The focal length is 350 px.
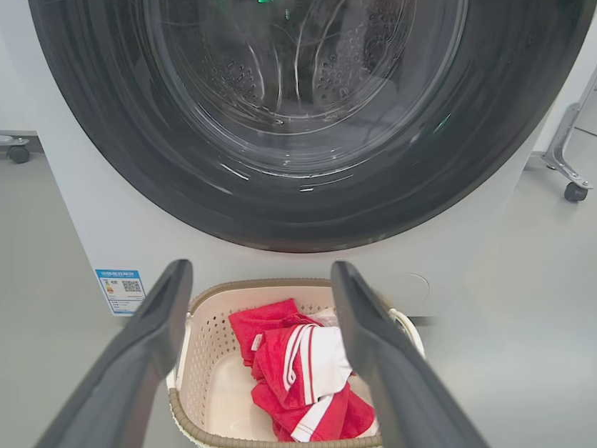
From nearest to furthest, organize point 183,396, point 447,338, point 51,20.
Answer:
1. point 51,20
2. point 183,396
3. point 447,338

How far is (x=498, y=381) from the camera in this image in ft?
1.909

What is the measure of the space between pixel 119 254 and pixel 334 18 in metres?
0.416

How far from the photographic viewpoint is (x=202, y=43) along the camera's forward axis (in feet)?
1.217

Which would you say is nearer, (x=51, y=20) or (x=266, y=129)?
(x=51, y=20)

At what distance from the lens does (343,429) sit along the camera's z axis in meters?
0.453

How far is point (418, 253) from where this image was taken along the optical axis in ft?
1.770

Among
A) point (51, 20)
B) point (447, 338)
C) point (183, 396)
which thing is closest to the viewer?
point (51, 20)

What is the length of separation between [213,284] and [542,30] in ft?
1.615

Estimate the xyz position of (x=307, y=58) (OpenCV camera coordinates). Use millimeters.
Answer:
(10, -181, 391)

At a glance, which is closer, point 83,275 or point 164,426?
point 164,426

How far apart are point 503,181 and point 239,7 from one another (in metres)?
0.381

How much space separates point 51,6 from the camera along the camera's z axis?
283 mm

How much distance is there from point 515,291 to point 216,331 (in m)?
0.632

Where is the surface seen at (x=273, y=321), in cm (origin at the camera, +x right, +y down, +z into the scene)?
(-3.5, 14.0, 49.0)

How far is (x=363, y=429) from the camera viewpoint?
1.504ft

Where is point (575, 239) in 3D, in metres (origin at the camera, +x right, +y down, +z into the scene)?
(0.717, 0.040, 0.938)

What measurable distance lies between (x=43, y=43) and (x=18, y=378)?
0.506m

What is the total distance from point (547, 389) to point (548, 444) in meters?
0.099

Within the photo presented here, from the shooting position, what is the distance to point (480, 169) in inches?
15.92

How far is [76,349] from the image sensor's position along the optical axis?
1.807ft

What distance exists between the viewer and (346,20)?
36.7 cm

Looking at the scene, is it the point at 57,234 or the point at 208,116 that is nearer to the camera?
the point at 208,116
